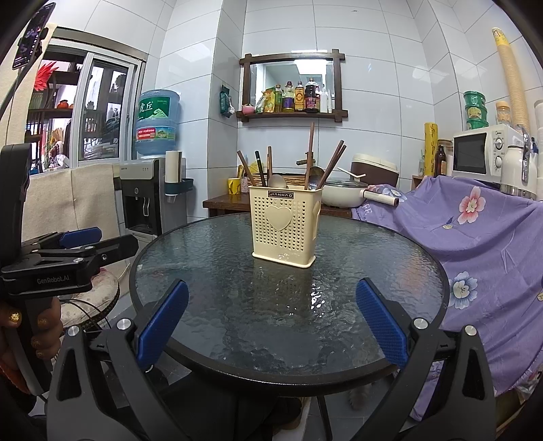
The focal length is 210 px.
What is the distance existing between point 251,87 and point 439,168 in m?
1.407

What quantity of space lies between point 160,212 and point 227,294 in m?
0.888

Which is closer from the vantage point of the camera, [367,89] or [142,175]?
[142,175]

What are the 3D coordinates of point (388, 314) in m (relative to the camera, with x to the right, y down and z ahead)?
(0.055, 0.045, 0.079)

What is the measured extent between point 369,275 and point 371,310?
324mm

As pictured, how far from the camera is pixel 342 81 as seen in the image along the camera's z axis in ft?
3.869

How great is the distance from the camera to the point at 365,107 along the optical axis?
1.188 meters

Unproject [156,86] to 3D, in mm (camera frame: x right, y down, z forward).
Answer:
(-832, -965, 1117)

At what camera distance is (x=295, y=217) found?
39.5 centimetres

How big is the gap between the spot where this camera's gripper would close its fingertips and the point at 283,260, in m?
0.309

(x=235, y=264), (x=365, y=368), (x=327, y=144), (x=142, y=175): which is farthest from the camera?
(x=327, y=144)

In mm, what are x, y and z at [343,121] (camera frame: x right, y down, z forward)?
(500, -672, 1258)

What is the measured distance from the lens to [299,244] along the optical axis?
407 millimetres

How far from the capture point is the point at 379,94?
1.130m

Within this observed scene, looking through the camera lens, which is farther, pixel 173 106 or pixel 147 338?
pixel 173 106

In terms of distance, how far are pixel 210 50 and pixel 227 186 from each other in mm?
968

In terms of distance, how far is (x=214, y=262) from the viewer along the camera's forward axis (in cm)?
43.8

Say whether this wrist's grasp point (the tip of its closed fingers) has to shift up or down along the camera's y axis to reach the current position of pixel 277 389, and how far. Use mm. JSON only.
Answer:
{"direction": "down", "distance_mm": 135}

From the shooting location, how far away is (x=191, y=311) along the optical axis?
271mm

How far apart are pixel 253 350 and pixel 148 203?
1.061m

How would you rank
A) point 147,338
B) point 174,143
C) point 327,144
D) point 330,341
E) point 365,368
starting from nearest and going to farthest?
point 147,338 → point 365,368 → point 330,341 → point 174,143 → point 327,144

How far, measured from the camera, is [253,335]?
0.771 feet

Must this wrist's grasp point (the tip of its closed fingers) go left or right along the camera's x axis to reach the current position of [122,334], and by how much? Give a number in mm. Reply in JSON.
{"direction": "left", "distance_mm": 60}

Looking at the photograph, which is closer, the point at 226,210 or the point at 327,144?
the point at 226,210

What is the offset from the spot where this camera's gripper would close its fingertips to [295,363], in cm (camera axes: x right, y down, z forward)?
(2.6, 12.3, 6.1)

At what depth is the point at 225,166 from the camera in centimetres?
135.9

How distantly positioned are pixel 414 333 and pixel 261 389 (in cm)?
17.6
